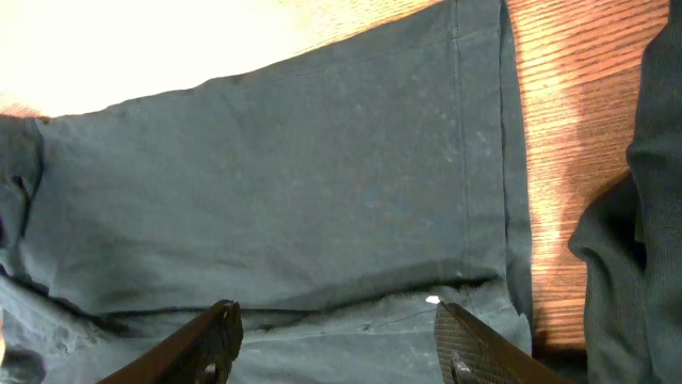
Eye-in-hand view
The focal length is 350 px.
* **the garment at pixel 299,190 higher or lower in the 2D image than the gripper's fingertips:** higher
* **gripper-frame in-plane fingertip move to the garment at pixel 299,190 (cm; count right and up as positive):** [-2.7, -2.8]
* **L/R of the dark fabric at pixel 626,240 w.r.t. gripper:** right
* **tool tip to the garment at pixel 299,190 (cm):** 15.2
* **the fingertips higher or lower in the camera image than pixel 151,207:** lower
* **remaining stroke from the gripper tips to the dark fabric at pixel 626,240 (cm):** 7.4
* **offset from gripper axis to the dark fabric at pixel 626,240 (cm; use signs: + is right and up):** [14.3, -2.2]
